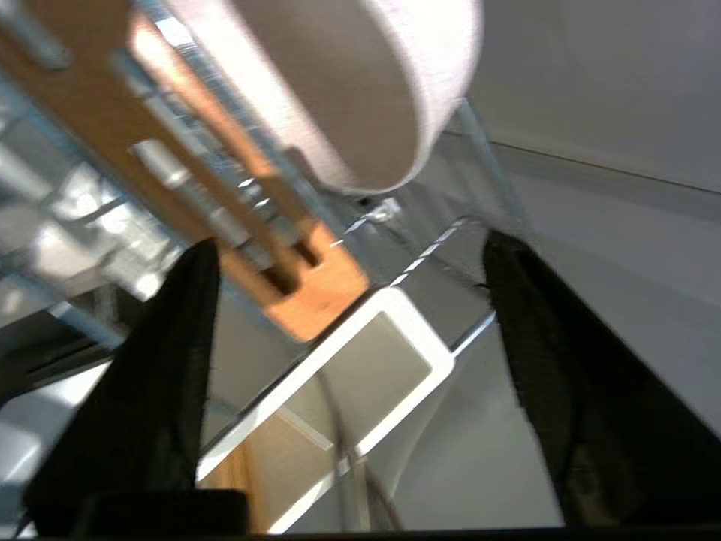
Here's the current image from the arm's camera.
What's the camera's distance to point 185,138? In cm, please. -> 16.8
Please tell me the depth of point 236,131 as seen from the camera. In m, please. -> 0.175
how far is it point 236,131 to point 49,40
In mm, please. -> 63
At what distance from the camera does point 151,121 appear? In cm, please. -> 16.0
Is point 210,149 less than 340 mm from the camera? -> yes
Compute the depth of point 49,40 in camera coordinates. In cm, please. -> 14.0
